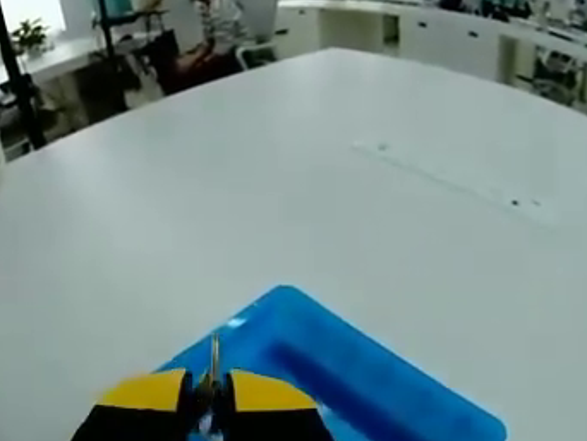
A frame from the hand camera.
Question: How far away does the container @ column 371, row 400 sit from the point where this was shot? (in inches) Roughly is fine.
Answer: 8 inches

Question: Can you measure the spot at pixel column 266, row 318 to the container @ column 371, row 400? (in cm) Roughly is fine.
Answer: 9 centimetres

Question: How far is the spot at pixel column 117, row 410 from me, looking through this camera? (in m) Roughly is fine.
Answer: 0.07 metres

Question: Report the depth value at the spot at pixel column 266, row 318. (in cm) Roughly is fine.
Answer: 22 centimetres

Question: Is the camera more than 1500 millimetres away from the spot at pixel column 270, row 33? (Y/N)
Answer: Y

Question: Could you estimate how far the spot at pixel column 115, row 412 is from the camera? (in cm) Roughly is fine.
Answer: 7 centimetres

